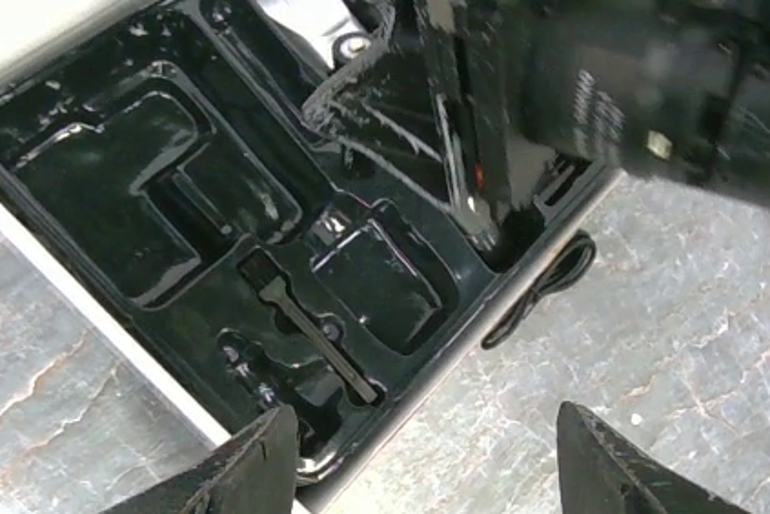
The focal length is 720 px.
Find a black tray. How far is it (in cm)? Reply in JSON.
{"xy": [159, 155], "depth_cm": 32.6}
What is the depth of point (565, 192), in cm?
37.7
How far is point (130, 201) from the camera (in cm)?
31.9
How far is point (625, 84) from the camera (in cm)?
18.7
